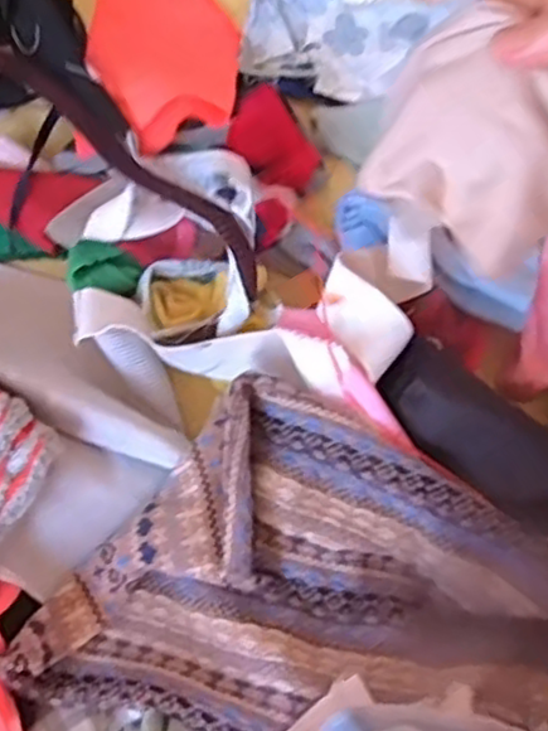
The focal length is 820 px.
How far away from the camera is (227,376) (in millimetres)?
559

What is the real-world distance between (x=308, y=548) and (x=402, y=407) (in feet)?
0.339

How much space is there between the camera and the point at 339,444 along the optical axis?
0.503 metres

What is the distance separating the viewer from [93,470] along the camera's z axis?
0.542 m

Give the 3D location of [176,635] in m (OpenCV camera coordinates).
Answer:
(-0.059, 0.161, 0.512)

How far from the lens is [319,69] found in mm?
610

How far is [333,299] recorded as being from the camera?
524 millimetres

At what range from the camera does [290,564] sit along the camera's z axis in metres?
0.516

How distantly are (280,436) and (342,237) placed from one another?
151 mm

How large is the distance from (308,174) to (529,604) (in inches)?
12.36

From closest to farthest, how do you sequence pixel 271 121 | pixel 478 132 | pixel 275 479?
pixel 478 132 → pixel 275 479 → pixel 271 121

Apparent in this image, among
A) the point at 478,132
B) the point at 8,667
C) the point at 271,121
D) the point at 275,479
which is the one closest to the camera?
the point at 478,132

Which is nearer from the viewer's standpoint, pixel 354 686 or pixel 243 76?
pixel 354 686

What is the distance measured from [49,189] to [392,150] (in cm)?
29.7

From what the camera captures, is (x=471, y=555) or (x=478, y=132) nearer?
(x=478, y=132)

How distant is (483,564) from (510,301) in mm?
165

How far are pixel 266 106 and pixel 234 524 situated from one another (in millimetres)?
286

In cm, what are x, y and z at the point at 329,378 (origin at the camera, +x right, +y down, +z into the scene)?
(3.4, 0.7, 51.7)

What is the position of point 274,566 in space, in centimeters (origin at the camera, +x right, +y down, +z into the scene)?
(-0.1, 12.1, 51.6)

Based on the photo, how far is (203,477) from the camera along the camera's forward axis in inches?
20.41

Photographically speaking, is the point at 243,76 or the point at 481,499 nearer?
the point at 481,499

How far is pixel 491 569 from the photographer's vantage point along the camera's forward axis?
1.676ft

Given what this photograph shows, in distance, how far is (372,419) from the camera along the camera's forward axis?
50.7 centimetres
